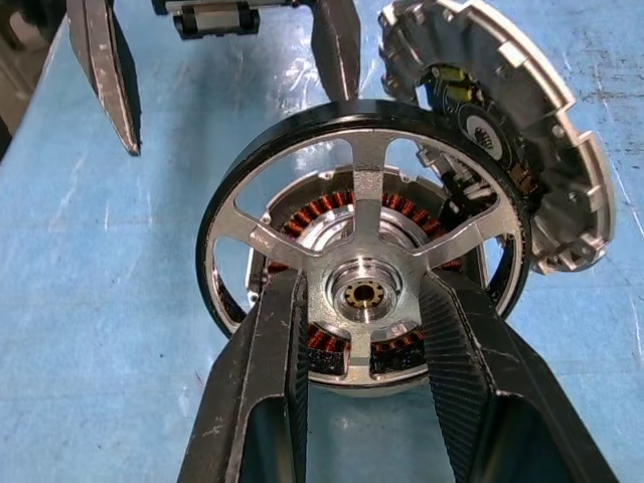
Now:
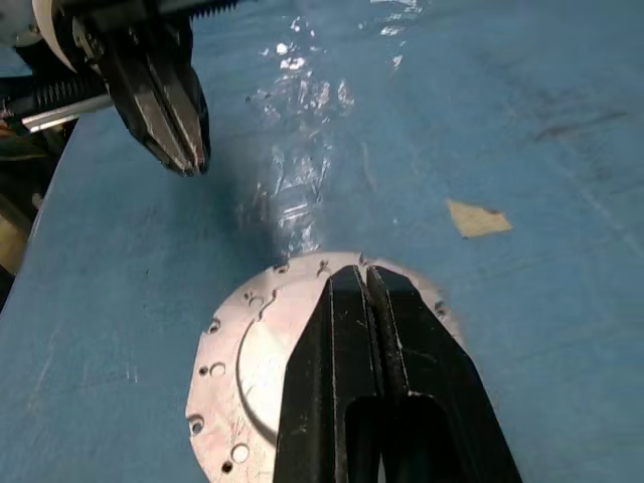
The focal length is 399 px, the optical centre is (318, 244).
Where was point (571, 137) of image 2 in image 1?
[614, 105]
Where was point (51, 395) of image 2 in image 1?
[73, 223]
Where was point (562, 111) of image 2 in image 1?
[616, 76]
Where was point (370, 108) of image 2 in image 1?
hidden
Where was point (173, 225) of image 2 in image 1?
[207, 89]
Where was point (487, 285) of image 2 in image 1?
hidden
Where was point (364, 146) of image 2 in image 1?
hidden
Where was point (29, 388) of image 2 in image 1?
[50, 212]
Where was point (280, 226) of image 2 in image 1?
hidden
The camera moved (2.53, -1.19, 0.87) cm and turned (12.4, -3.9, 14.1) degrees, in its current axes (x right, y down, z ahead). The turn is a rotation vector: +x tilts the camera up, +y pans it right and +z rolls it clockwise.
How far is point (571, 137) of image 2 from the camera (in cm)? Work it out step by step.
In image 1: (614, 105)
Lens distortion: small
Without the rotation = (614, 105) rotated by (-12.4, 3.9, -14.1) degrees = (603, 123)
Parallax in x = 603 - 571 = 32 px
Pixels from centre = 603 - 318 = 285 px
Depth = (focal length · move right - pixels from centre · move ahead) / parallax = (399 · 2.53 - 285 · 0.87) / 32 = (1009.47 - 247.95) / 32 = 761.52 / 32 = 23.8 cm
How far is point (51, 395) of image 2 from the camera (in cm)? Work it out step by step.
In image 1: (73, 223)
Lens distortion: small
Without the rotation = (73, 223) rotated by (-12.4, 3.9, -14.1) degrees = (115, 365)
Parallax in x = 115 - 51 = 64 px
Pixels from centre = 115 - 318 = -203 px
Depth = (focal length · move right - pixels from centre · move ahead) / parallax = (399 · 2.53 - (-203) · 0.87) / 64 = (1009.47 - (-176.61)) / 64 = 1186.08 / 64 = 18.5 cm
